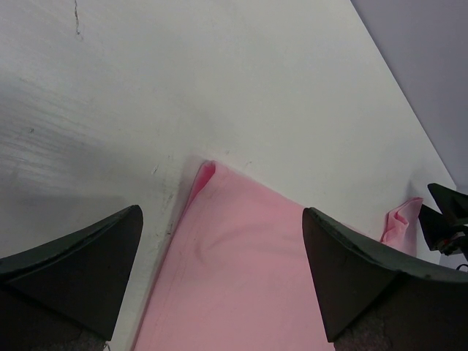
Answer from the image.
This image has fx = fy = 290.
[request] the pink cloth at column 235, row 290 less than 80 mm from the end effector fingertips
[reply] No
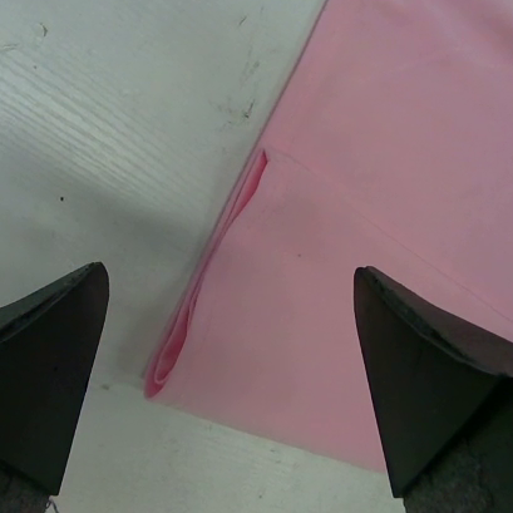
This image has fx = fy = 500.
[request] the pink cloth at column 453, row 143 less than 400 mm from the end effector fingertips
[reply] Yes
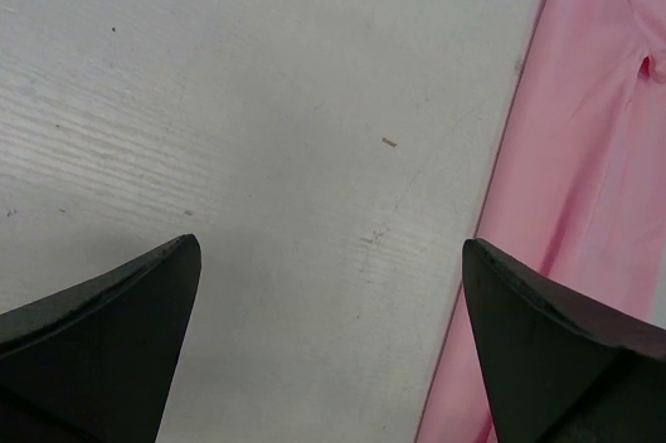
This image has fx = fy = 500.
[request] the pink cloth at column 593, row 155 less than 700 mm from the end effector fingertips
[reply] Yes
